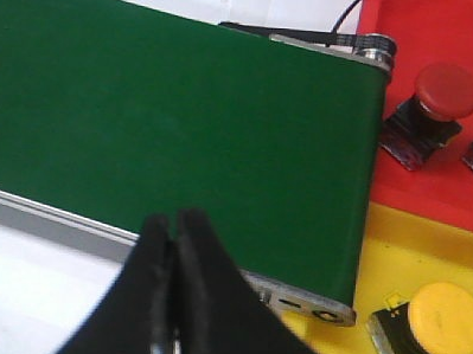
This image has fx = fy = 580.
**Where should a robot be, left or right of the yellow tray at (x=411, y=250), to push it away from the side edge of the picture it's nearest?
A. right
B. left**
A. right

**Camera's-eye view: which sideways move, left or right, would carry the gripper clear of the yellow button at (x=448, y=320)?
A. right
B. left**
B. left

